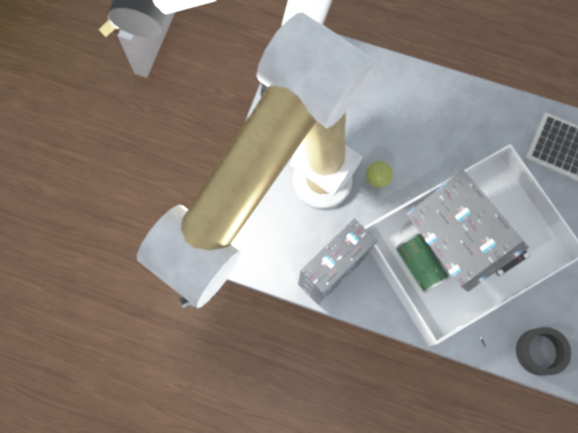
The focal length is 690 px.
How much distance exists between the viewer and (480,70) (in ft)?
8.719

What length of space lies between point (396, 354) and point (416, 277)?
2.990 ft

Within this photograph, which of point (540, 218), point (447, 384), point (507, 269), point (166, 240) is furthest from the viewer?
point (447, 384)

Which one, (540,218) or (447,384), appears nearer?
(540,218)

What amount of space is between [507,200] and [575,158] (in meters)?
0.196

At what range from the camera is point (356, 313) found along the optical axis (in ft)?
5.283

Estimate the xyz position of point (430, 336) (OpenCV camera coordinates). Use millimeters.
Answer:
(308, 262, 1533)

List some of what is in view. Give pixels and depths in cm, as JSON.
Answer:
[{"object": "box", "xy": [336, 261], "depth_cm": 143.5}]

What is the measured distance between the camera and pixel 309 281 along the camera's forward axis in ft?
4.765

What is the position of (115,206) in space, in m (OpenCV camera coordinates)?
(-0.634, -0.038, 2.507)

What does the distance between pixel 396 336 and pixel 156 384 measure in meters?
1.073

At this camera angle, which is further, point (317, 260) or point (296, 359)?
point (296, 359)

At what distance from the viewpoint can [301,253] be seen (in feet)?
5.388

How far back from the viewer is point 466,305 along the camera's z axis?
5.303ft

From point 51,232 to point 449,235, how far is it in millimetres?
1539

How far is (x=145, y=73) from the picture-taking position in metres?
2.599

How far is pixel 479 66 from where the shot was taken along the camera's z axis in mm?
2662

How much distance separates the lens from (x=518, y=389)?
93.48 inches
